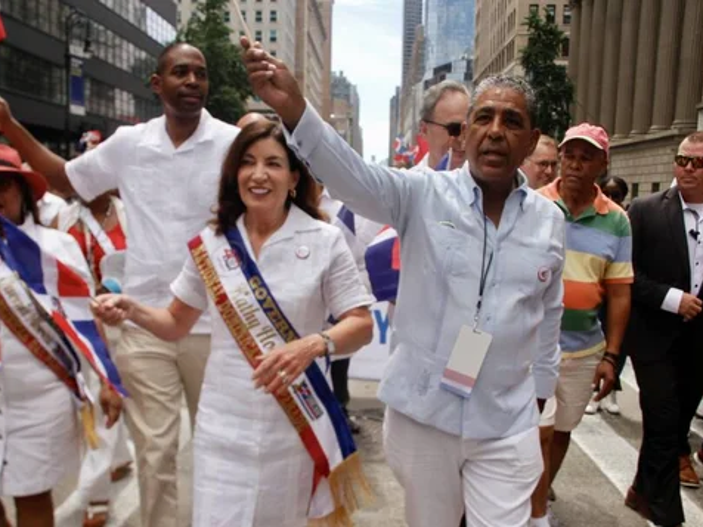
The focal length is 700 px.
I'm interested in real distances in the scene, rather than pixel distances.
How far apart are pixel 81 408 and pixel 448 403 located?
1781 mm

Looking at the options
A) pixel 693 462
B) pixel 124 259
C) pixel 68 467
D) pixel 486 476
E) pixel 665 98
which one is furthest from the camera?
pixel 665 98

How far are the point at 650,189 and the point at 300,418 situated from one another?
116ft

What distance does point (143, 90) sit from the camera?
5409 centimetres

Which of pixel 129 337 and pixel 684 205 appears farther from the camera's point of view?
pixel 684 205

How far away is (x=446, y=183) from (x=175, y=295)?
122 cm

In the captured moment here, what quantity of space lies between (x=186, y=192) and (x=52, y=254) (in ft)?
2.24

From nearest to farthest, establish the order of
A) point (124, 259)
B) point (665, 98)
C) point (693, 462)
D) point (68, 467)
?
point (68, 467) → point (124, 259) → point (693, 462) → point (665, 98)

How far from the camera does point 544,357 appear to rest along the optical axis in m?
2.98

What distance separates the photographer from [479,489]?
244cm

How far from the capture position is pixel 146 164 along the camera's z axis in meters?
3.48

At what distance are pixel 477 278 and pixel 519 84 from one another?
2.36 ft

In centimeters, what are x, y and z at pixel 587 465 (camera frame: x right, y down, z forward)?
(173, 149, 514)

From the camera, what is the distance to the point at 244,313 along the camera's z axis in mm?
2609

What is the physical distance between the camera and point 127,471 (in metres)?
4.74

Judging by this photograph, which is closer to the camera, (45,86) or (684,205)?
(684,205)

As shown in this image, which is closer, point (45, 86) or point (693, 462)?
point (693, 462)

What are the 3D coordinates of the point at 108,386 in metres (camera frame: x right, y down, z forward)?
(-1.09, 0.55, 3.13)

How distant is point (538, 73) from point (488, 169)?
33.0 meters

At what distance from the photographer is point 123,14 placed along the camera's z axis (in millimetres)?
47465

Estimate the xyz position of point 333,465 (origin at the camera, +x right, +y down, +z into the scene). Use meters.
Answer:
(-0.07, 0.79, 2.70)

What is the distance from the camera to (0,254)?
302 centimetres

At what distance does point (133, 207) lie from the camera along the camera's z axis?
347 centimetres
